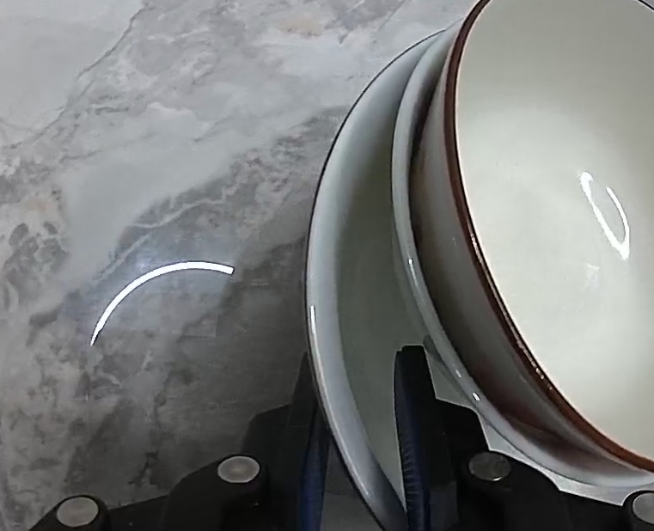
I'd like the distance from the camera to pixel (24, 336). Answer in inches.
6.3 in

Who's farther from the camera here, pixel (265, 446) or pixel (185, 388)?
pixel (185, 388)

Report the depth value at pixel (205, 499). Answer in inches.
2.8 in

At what distance from the camera does pixel (35, 230) appear? Answer in inches.
6.6 in

